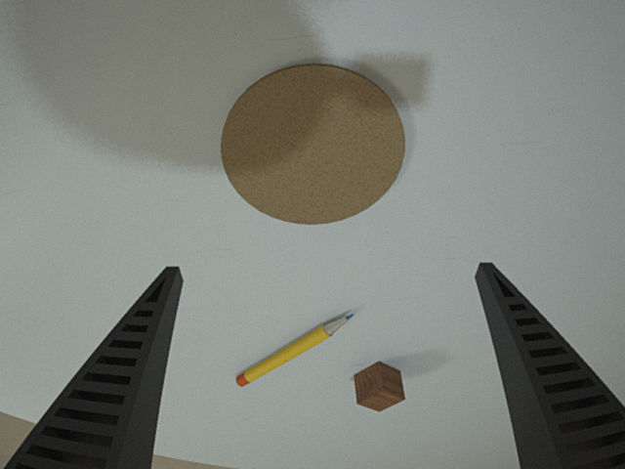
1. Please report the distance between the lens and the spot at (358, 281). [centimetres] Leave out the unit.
31.4
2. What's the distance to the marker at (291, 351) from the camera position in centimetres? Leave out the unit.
35.6
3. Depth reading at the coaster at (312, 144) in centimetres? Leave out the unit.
23.1
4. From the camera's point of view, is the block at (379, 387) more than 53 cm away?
Nope.
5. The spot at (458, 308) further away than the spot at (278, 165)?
Yep.
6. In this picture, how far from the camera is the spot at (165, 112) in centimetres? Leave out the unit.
21.8
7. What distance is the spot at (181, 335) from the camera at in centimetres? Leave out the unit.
35.4
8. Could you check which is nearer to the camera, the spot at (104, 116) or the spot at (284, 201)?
spot at (104, 116)
